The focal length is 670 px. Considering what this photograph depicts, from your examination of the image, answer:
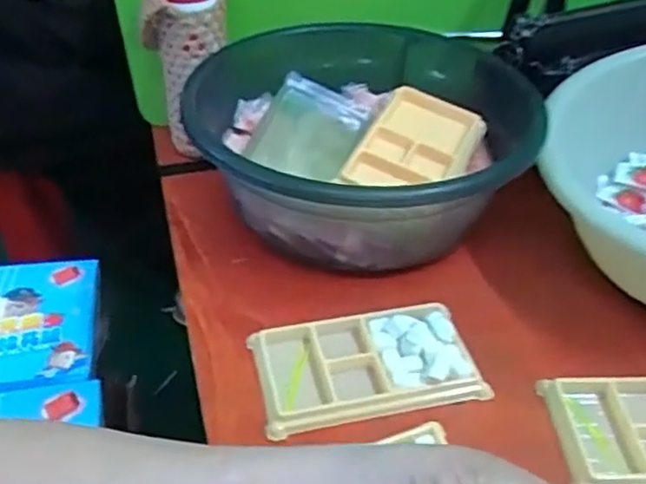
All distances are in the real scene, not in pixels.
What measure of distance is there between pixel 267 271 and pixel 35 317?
0.889 ft

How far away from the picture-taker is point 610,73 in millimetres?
539

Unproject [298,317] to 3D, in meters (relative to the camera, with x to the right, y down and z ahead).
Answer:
(-0.017, 0.050, 0.449)

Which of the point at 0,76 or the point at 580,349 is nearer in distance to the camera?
the point at 580,349

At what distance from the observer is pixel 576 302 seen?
0.481 meters

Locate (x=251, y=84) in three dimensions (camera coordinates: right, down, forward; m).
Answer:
(-0.062, -0.136, 0.578)

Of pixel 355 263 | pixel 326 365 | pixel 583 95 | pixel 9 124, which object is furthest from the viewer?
pixel 9 124

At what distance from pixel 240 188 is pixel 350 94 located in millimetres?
180

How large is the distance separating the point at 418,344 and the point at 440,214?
0.291 ft

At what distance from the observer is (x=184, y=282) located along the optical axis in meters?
0.487

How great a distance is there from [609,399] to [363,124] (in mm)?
294

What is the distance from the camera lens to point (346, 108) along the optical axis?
57.5 cm

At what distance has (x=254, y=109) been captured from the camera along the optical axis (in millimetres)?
562

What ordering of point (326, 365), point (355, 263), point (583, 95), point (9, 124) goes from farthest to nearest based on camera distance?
1. point (9, 124)
2. point (583, 95)
3. point (355, 263)
4. point (326, 365)

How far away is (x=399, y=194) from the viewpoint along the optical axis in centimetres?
40.3

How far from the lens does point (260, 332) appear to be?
435 mm

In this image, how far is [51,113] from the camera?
40.40 inches

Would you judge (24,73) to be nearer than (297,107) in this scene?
No

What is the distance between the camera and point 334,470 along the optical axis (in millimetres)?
275

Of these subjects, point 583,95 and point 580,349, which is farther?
point 583,95

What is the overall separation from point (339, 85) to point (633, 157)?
261 mm

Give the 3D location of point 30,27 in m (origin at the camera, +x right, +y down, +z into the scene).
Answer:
(-0.467, -0.344, 1.075)

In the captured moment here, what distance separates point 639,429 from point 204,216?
1.168 feet
